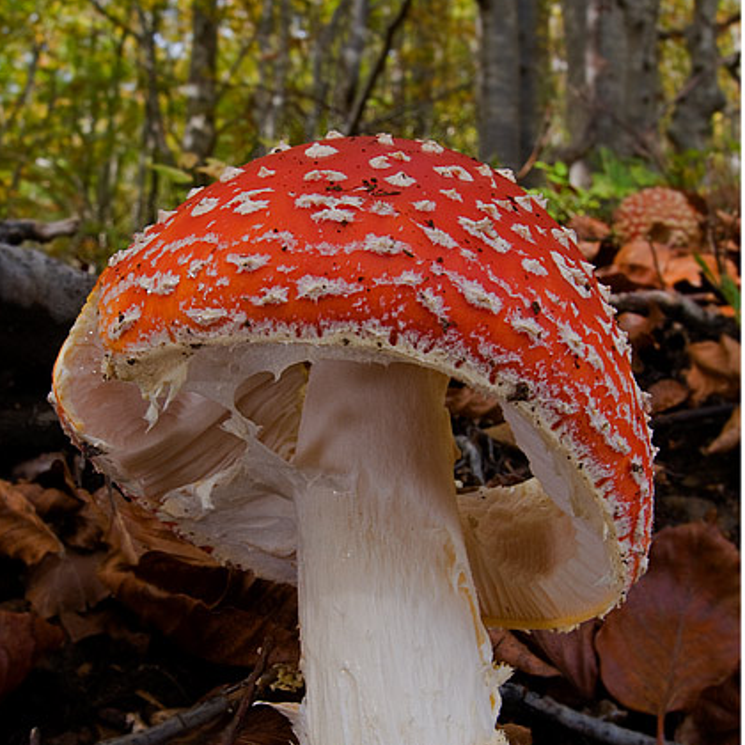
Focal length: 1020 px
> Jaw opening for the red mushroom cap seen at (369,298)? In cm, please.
9.6 centimeters.
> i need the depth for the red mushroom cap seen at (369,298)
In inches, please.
6.7 inches.
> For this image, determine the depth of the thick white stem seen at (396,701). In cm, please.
21.0 centimeters.
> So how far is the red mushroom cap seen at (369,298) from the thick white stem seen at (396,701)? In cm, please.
8.6 centimeters.
